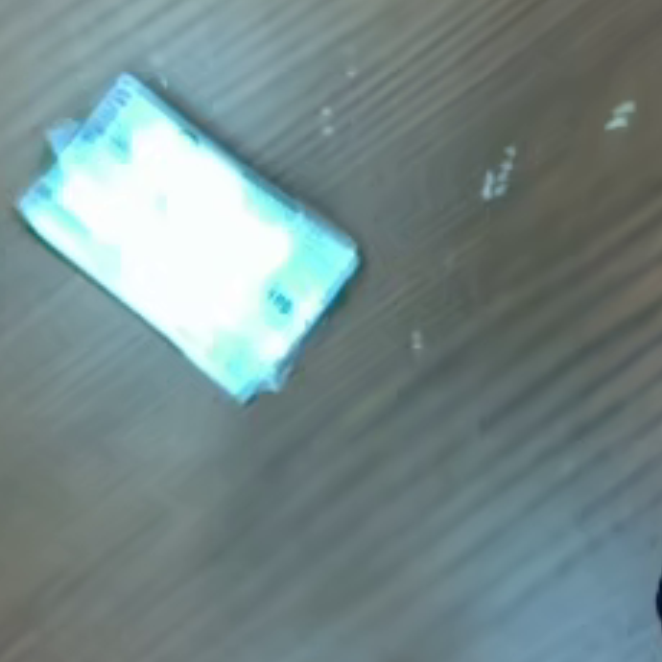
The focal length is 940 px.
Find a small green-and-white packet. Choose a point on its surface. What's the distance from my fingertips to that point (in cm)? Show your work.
Where the fingertips would meet: at (202, 561), depth ≈ 9.5 cm
Small green-and-white packet: at (188, 243), depth ≈ 26.6 cm
Ahead = object depth − fingertip depth = 26.6 − 9.5 = 17.1 cm
Right of the fingertips ≈ -0.4 cm
Down from the fingertips ≈ -2.8 cm
Straight-line distance = √(ahead² + right² + down²) = √(17.1² + (-0.4)² + (-2.8)²) = 17.3 cm
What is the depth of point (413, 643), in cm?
29.9
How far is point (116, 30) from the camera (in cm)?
29.2
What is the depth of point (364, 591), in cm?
29.9
